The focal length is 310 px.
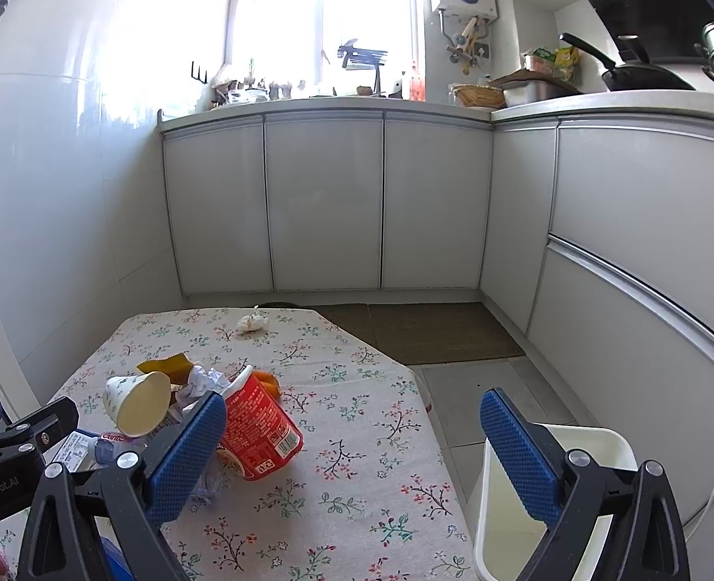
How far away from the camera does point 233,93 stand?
1098 mm

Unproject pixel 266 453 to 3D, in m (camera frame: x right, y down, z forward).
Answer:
(-0.077, 0.137, 0.231)

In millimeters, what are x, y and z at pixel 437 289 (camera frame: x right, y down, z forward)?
(319, -5, 1208)

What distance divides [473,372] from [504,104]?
3.204 feet

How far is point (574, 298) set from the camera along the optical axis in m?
0.621

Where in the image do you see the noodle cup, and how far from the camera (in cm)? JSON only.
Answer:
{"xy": [259, 433], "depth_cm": 22.8}

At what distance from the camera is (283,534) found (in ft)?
0.699

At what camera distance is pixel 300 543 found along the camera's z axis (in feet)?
0.677

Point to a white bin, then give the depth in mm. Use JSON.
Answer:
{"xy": [507, 537], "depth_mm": 321}

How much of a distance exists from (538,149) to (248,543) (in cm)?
101.7

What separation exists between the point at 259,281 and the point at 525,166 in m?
1.004

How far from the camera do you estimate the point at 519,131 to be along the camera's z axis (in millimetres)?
788

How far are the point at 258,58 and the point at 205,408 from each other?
1.866m

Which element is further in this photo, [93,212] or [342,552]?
[93,212]

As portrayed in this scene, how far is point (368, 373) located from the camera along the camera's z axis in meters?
0.450

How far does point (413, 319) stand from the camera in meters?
1.139

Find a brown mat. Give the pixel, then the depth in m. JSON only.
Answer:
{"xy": [420, 332], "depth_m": 1.047}

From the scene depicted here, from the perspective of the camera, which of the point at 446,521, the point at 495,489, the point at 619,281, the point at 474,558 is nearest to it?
the point at 474,558

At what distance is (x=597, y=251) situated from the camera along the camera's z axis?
1.749 ft

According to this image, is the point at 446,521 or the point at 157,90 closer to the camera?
the point at 446,521
